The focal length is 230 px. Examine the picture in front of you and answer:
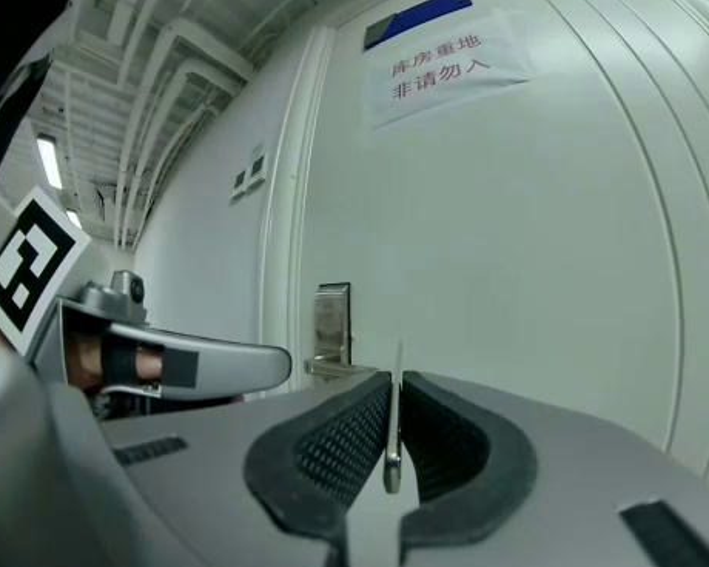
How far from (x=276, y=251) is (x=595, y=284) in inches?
21.06

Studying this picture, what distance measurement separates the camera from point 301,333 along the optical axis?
44.7cm

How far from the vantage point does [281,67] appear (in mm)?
727

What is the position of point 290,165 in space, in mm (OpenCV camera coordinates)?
(-157, -270, 505)

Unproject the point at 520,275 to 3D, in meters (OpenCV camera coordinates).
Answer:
(0.186, -0.007, 0.221)

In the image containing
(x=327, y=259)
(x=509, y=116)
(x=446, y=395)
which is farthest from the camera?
(x=327, y=259)

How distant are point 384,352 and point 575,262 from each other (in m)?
0.272

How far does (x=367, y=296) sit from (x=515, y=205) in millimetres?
243

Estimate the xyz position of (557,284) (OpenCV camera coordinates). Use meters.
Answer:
(0.218, 0.005, 0.194)

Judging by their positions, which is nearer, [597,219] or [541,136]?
[597,219]

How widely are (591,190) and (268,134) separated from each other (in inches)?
31.40

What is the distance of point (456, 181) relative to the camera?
276 mm

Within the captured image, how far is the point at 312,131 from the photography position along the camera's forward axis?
496 mm

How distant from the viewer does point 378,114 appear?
375 millimetres

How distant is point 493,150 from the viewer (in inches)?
9.55

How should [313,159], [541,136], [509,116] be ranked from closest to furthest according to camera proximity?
[541,136]
[509,116]
[313,159]

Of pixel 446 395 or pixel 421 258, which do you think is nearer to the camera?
pixel 446 395

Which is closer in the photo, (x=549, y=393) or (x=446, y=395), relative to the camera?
(x=446, y=395)

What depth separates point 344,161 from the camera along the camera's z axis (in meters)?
0.416

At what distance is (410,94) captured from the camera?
332 mm

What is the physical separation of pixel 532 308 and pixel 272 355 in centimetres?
25.5

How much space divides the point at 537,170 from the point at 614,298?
17.7 cm

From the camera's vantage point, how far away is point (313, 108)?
50.6 cm
